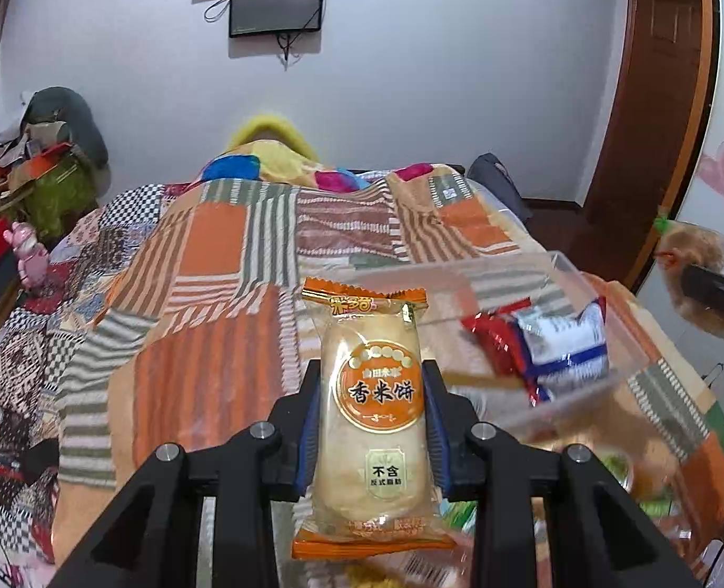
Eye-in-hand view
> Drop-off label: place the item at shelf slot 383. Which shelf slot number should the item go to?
Slot 383
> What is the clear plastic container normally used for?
Storing or holding things
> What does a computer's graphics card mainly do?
Renders images for the display
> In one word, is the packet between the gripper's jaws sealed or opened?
Sealed
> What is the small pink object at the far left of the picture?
A pink toy figure
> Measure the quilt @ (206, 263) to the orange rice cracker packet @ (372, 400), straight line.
around 50.3 cm
